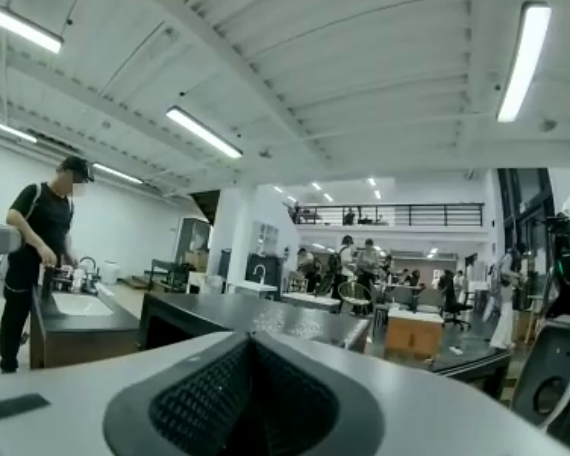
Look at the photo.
more distant: the spot at 146,217 or the spot at 169,159: spot at 146,217
the spot at 161,193 distance from lens (meters): 4.9
camera depth of the spot at 223,173 (meters): 4.3
depth to the spot at 391,91 (meters): 1.9
direct distance the spot at 146,217–the spot at 223,173 (meters): 2.2
